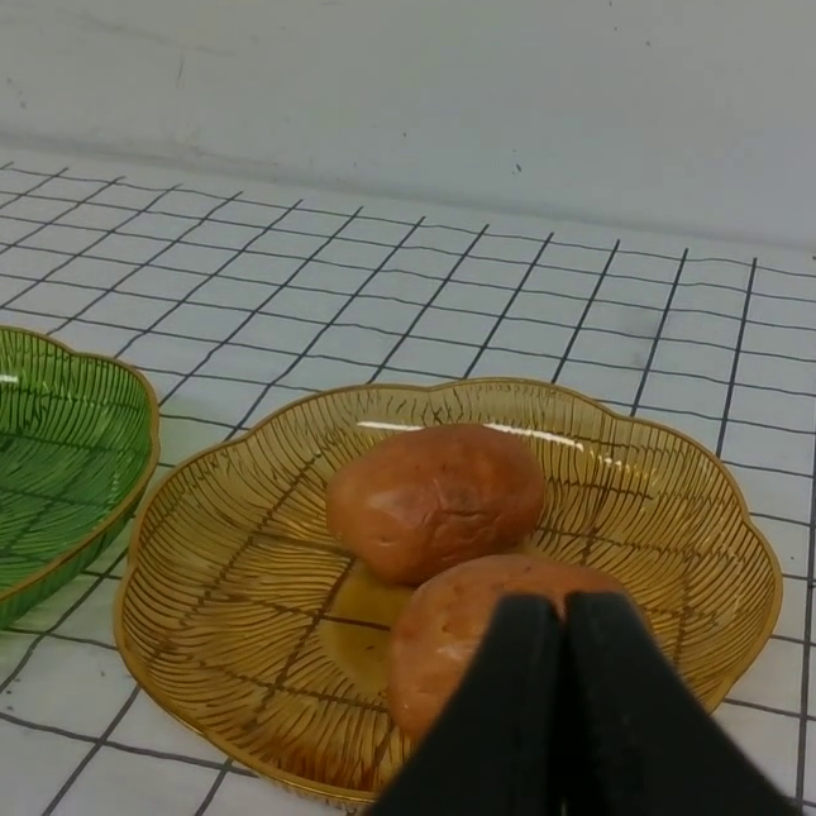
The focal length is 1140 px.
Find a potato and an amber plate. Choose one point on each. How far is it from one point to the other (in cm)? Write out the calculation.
Potato: pixel (435, 501), depth: about 46.0 cm
Amber plate: pixel (251, 611), depth: about 47.1 cm
Difference in the image plane: about 8.9 cm
Depth difference = 47.1 - 46.0 = 1.1 cm
Straight-line distance = sqrt(difference in the image plane^2 + depth difference^2) = sqrt(8.9^2 + 1.1^2) = 9.0 cm
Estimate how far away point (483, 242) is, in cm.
81.7
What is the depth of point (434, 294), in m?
0.744
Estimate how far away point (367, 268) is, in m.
0.774
